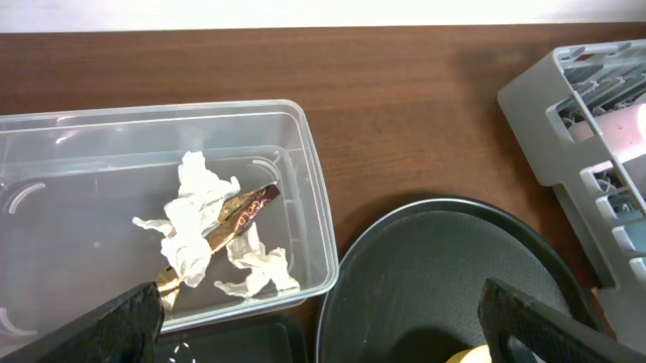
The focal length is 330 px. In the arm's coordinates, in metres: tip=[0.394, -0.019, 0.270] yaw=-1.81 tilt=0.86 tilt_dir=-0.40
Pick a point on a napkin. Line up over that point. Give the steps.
Napkin: at (197, 227)
Where the gripper would land: (272, 310)
Offset right in the picture ≈ -0.081 m
Offset up in the picture ≈ 0.075 m
Picture right, in the arm's axes = (cos(yaw), sin(yaw)) = (cos(-1.81), sin(-1.81)) = (-0.237, -0.972)
Picture up, in the arm's axes = (-sin(yaw), cos(yaw)) = (0.972, -0.237)
Move = offset right * picture right + offset up * picture up = -0.081 * (-0.237, -0.972) + 0.075 * (0.972, -0.237) = (0.092, 0.061) m
Target = tip + move = (0.394, -0.019) + (0.092, 0.061) = (0.486, 0.042) m
Length of the move = sqrt(0.092^2 + 0.061^2) = 0.110 m
Lined up already (within 0.02 m)? 0.110 >= 0.02, so no
